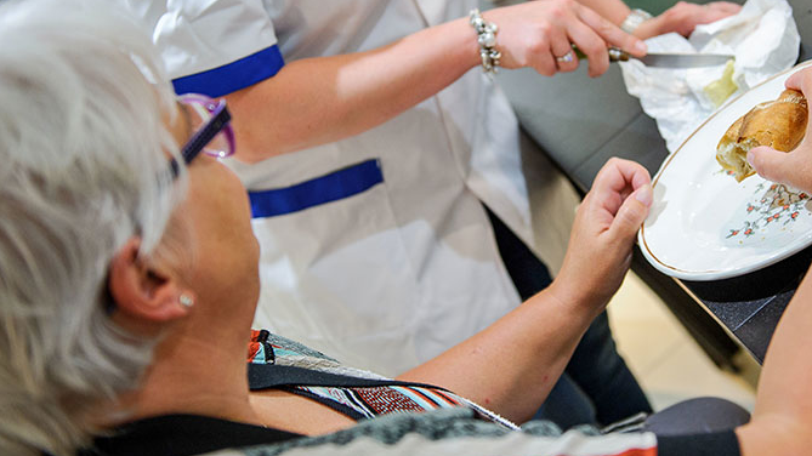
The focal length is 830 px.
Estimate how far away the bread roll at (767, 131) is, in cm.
87.6
